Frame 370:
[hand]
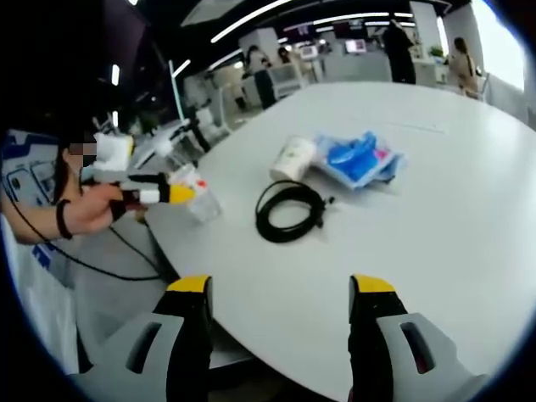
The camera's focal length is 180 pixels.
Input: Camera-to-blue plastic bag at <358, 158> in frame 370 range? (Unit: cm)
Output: The distance from the camera to the blue plastic bag at <358, 158> in frame 370 is 27.0 centimeters.
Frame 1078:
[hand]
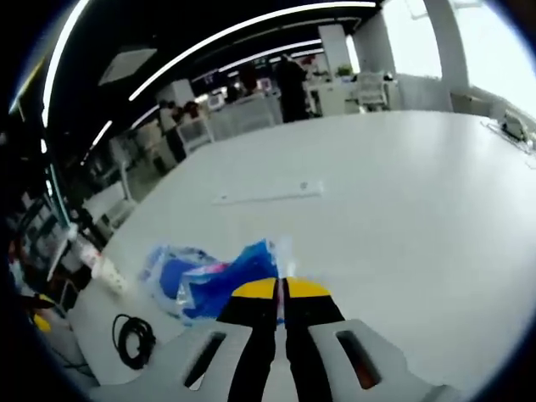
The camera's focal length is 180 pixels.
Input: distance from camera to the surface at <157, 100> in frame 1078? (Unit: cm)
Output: Relative to the camera, the surface at <157, 100> in frame 1078 sits at a depth of 335.3 centimeters.
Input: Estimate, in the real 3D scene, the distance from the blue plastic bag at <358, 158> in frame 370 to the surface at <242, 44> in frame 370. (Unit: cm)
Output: The vector from the blue plastic bag at <358, 158> in frame 370 to the surface at <242, 44> in frame 370 has a length of 474.6 centimeters.
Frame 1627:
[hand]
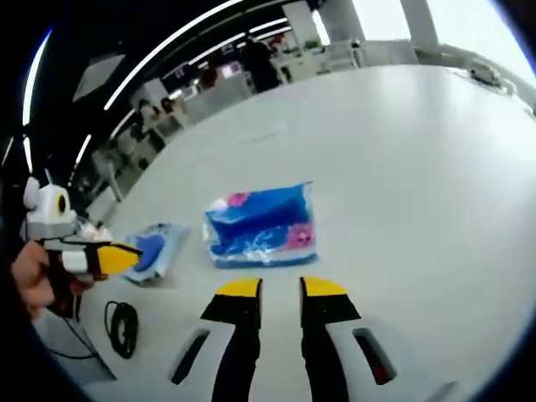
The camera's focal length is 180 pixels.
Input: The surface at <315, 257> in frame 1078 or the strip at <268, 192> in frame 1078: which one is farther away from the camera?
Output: Between the surface at <315, 257> in frame 1078 and the strip at <268, 192> in frame 1078, the object deeper in the scene is the strip at <268, 192> in frame 1078.
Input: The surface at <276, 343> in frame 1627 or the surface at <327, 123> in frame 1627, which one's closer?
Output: Of the surface at <327, 123> in frame 1627 and the surface at <276, 343> in frame 1627, the camera is closer to the surface at <276, 343> in frame 1627.
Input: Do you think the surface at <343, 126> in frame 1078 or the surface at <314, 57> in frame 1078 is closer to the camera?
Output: Checking the surface at <343, 126> in frame 1078 against the surface at <314, 57> in frame 1078, the one with less depth is the surface at <343, 126> in frame 1078.
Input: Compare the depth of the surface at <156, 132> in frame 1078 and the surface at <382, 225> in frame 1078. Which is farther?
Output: Of the surface at <156, 132> in frame 1078 and the surface at <382, 225> in frame 1078, the one sitting further away is the surface at <156, 132> in frame 1078.
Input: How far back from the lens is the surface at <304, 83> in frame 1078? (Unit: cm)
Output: The distance between the camera and the surface at <304, 83> in frame 1078 comes out to 214.6 centimeters.
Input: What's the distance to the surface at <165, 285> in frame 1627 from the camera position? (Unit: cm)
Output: The depth of the surface at <165, 285> in frame 1627 is 21.2 centimeters.
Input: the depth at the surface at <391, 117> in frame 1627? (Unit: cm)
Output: The z-distance from the camera to the surface at <391, 117> in frame 1627 is 26.8 centimeters.
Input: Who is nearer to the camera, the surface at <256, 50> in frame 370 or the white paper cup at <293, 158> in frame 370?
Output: In the comparison between the surface at <256, 50> in frame 370 and the white paper cup at <293, 158> in frame 370, the closer to the camera is the white paper cup at <293, 158> in frame 370.
